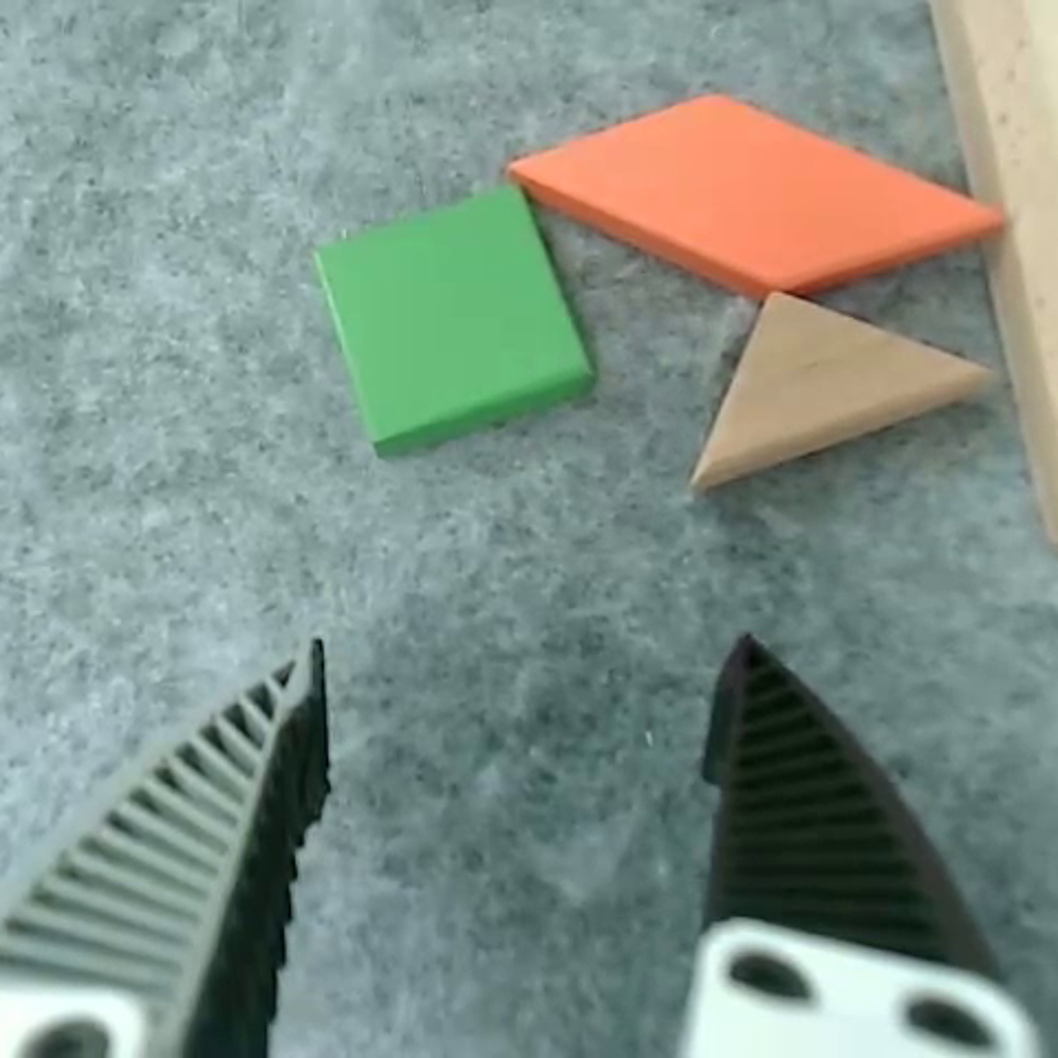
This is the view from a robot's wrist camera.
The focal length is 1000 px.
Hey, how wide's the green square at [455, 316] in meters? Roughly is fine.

about 0.03 metres

